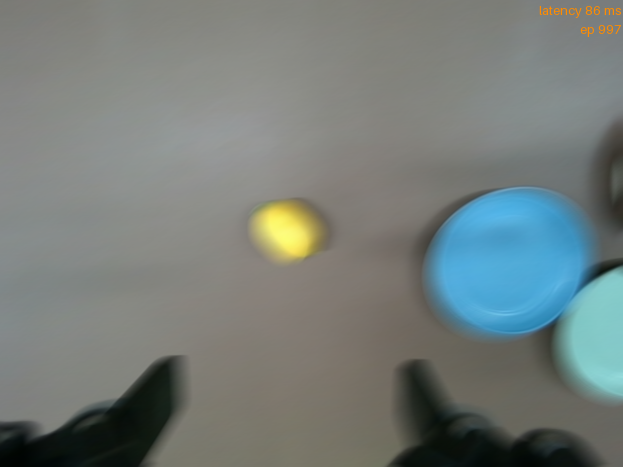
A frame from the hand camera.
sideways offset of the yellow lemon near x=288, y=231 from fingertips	left 0.02 meters
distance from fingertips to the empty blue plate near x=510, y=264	0.43 meters
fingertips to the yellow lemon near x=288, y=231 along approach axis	0.30 meters
